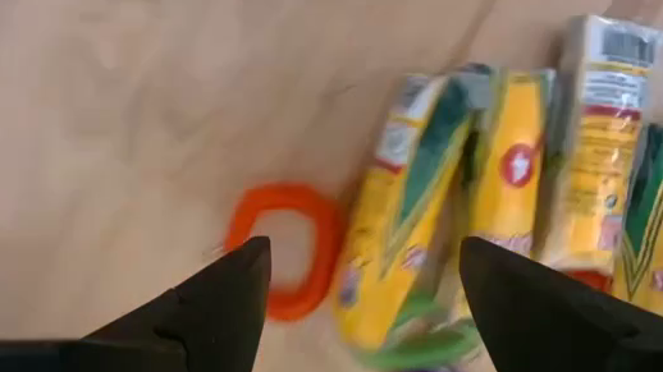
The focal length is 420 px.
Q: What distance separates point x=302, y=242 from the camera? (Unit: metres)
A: approximately 0.167 metres
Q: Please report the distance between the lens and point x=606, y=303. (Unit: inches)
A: approximately 2.7 inches
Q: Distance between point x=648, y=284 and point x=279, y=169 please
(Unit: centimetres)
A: approximately 15.0 centimetres
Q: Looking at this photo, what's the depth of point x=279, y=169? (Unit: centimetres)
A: approximately 16.2 centimetres
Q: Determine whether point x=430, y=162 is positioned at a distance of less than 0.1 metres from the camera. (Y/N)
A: N
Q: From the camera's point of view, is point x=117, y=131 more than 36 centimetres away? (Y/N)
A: N
